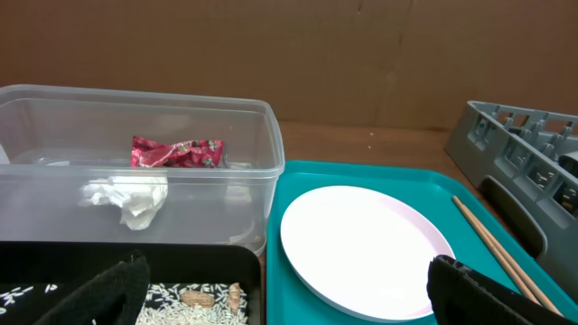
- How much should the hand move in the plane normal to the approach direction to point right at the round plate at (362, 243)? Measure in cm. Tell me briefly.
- You'd move 8.3 cm to the right and 15.4 cm down.
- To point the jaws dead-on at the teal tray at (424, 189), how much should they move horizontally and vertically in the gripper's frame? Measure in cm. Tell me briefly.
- It's 21.2 cm to the right and 16.5 cm down.
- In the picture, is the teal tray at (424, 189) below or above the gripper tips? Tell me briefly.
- In the picture, the teal tray at (424, 189) is above the gripper tips.
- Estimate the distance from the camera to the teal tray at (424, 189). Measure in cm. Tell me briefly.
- 45.7 cm from the camera.
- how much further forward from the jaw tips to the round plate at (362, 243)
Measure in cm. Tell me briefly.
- 18.7 cm ahead.
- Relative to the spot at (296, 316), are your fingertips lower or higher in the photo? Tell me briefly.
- The fingertips are higher in the photo.
